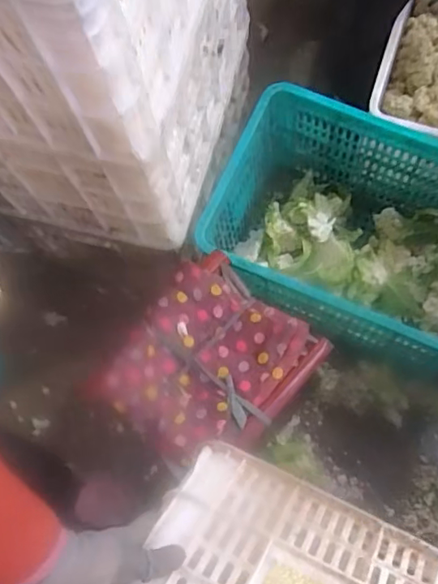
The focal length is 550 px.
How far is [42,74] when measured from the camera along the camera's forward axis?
587 millimetres

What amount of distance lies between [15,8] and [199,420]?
545 millimetres

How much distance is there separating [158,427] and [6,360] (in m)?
0.460

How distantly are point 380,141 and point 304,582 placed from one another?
786mm

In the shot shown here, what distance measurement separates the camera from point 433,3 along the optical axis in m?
1.301

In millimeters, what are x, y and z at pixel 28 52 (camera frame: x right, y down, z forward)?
(-176, -222, 561)

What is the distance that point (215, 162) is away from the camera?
107.1cm

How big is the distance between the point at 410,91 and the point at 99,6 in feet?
2.844

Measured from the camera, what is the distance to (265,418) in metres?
0.805

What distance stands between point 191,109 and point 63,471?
2.353 ft

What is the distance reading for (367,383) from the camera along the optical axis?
1.080 metres

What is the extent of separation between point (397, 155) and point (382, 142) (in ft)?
0.131

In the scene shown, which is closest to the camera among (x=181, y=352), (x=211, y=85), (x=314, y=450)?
(x=181, y=352)

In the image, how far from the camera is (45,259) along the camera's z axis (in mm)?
1186

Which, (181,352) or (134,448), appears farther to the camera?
(134,448)

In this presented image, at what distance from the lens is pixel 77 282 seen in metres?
1.171

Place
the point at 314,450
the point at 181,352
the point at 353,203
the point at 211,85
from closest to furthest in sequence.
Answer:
the point at 181,352 < the point at 211,85 < the point at 314,450 < the point at 353,203

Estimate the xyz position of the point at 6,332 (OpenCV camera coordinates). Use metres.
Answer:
(-0.428, 0.088, 1.161)

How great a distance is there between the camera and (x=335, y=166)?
1151 millimetres

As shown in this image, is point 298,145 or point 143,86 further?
point 298,145

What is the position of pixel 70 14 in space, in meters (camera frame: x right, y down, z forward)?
(-0.121, -0.228, 0.494)

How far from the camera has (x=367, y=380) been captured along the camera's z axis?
1.081m

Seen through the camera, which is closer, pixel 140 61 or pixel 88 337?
pixel 140 61
